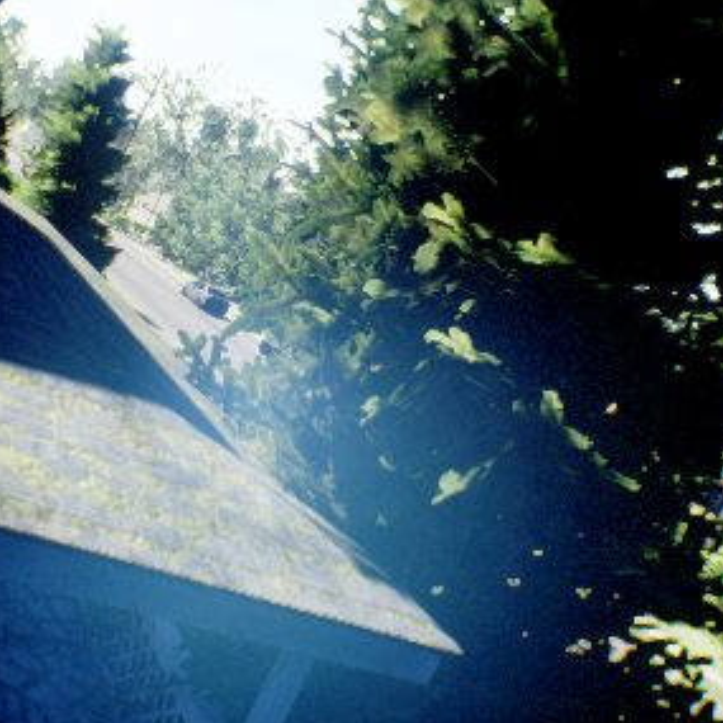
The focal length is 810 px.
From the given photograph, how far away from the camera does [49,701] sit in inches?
319

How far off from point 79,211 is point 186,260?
43.6m

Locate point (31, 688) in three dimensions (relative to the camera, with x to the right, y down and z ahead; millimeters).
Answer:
(-3363, 3270, 8116)

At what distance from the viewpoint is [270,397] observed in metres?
9.30

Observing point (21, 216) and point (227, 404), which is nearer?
point (227, 404)

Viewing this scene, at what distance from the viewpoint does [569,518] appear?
7.82 meters

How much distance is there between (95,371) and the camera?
667cm

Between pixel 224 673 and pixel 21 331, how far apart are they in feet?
11.5

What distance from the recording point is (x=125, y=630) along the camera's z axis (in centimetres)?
898

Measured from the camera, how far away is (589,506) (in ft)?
23.3

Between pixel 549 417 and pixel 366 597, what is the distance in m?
1.88

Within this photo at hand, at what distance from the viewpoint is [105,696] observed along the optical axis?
871 centimetres

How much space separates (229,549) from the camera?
5.63 metres

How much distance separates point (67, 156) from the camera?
2813 cm

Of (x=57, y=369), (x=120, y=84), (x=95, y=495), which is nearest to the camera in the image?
(x=95, y=495)

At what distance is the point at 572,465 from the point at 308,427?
2951 millimetres

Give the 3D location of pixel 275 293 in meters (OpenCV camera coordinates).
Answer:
(-1.10, -0.87, 9.85)

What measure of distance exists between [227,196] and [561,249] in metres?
66.3

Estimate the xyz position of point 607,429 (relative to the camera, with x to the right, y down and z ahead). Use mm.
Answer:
(1943, 512, 7166)

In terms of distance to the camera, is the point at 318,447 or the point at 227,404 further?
the point at 227,404

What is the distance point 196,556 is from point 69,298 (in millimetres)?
4937

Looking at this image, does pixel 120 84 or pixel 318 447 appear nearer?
pixel 318 447

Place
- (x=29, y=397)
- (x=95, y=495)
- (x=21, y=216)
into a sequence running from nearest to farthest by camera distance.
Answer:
(x=95, y=495)
(x=29, y=397)
(x=21, y=216)
